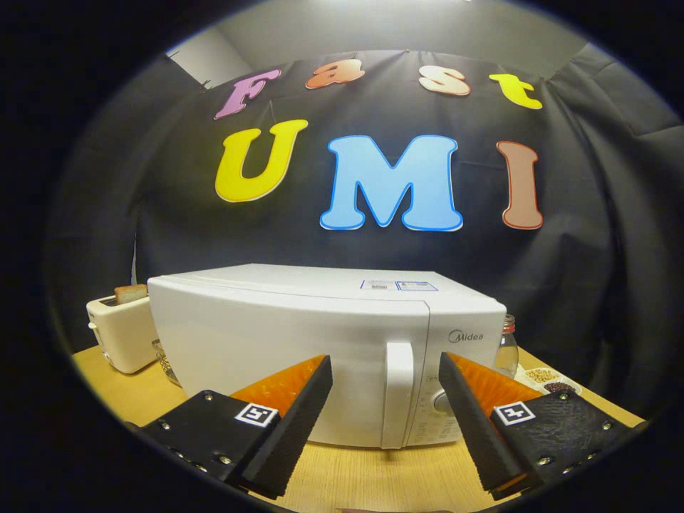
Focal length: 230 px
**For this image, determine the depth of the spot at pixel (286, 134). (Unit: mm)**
It's roughly 612 mm from the lens.

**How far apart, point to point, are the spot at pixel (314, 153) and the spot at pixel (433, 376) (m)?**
I get 0.632 m.

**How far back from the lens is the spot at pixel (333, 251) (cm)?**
56.0 cm.

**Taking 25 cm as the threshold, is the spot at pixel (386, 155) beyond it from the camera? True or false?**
True.

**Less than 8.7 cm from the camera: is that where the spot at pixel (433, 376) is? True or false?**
False.

